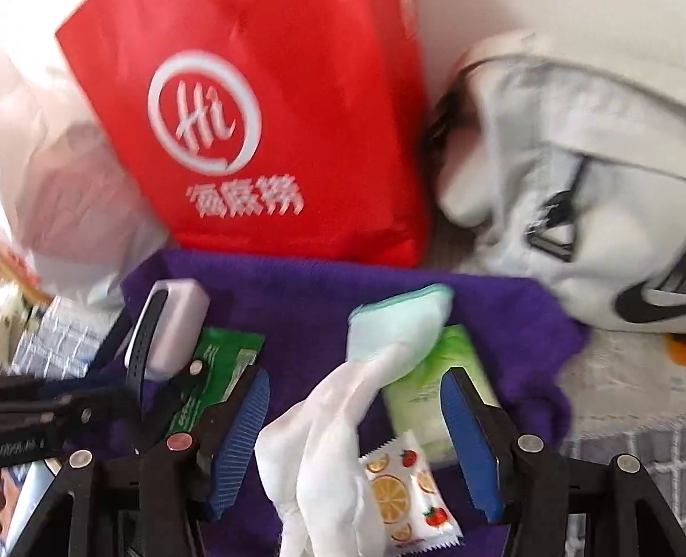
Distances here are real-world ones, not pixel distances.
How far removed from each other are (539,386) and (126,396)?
226mm

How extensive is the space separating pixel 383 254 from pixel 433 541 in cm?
18.0

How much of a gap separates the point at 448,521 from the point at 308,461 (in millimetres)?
71

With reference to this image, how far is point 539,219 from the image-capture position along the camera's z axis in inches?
7.06

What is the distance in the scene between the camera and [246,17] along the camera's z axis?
0.134 metres

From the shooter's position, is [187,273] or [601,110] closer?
[601,110]

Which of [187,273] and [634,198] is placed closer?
[634,198]

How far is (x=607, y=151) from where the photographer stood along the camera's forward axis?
132 mm

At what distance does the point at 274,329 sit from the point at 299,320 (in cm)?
2.1

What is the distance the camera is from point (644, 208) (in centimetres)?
13.3

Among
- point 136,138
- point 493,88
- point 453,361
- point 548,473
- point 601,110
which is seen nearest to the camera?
point 548,473

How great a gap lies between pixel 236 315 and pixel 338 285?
0.093 m

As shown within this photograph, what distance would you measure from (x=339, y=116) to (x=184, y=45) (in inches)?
3.89

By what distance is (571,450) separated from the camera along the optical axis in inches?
6.11

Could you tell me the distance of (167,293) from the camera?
261mm

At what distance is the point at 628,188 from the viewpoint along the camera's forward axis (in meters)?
0.135

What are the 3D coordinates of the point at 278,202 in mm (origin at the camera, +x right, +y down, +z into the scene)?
(-43, -50, 227)

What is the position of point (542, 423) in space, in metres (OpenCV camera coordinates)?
(0.099, 0.073, 0.146)

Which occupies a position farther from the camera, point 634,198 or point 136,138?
point 136,138

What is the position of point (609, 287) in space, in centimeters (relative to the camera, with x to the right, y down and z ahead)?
(15.8, 0.5, 16.7)

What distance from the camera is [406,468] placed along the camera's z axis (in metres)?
0.150

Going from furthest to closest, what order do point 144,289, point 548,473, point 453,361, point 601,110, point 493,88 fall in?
point 144,289 > point 453,361 > point 493,88 > point 601,110 > point 548,473

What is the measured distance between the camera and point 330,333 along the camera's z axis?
246mm
